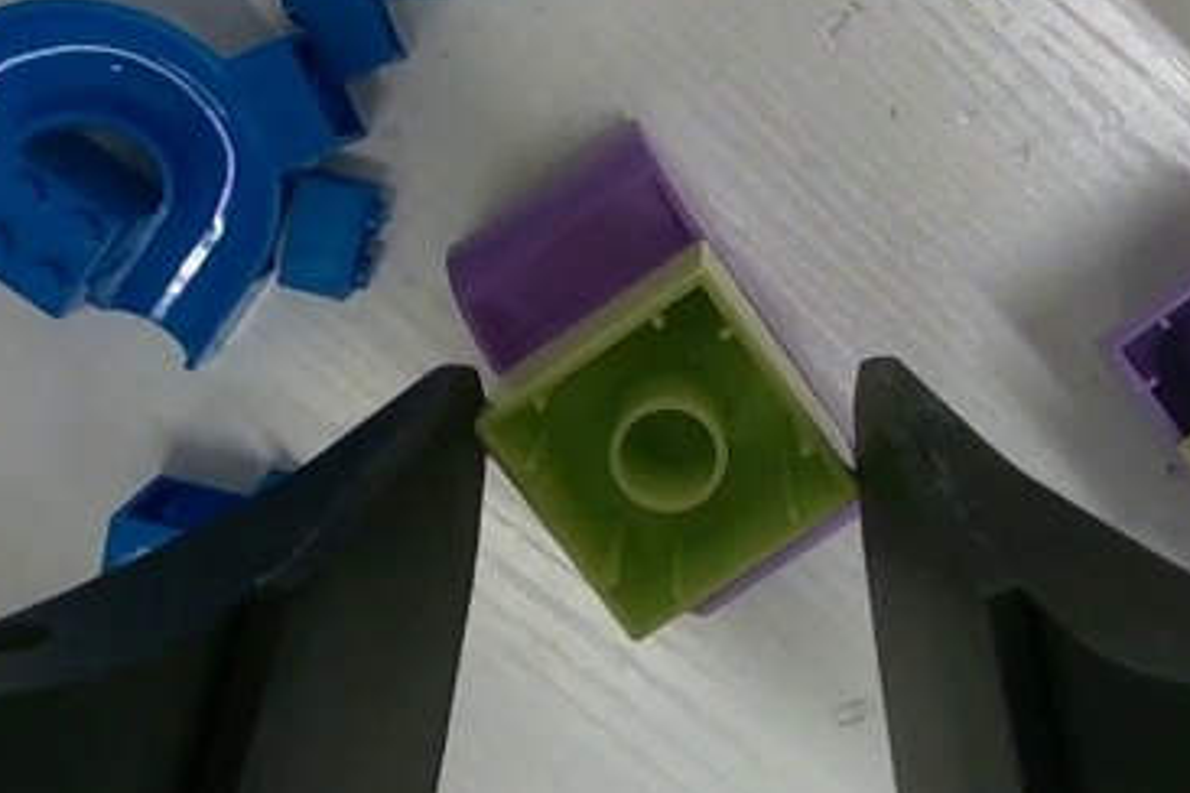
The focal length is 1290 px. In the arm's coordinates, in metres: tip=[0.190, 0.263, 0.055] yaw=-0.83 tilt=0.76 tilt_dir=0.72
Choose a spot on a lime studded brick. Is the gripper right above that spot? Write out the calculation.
Lime studded brick: at (661, 433)
Where the gripper would land: (670, 389)
Gap right in the image ≈ -0.001 m
Gap up in the image ≈ -0.004 m
Image right, in the arm's axes = (cos(yaw), sin(yaw)) = (cos(-0.83), sin(-0.83)) = (0.675, -0.738)
Image up, in the arm's axes = (-sin(yaw), cos(yaw)) = (0.738, 0.675)
Move = gap right · image right + gap up · image up = -0.001 · (0.675, -0.738) + (-0.004) · (0.738, 0.675) = (-0.004, -0.002) m
New position = tip + move = (0.190, 0.263) + (-0.004, -0.002) = (0.186, 0.261) m
Length of the move = √((-0.004)² + (-0.002)²) = 0.004 m
Lined up (within 0.02 m)? 0.004 < 0.02, so yes
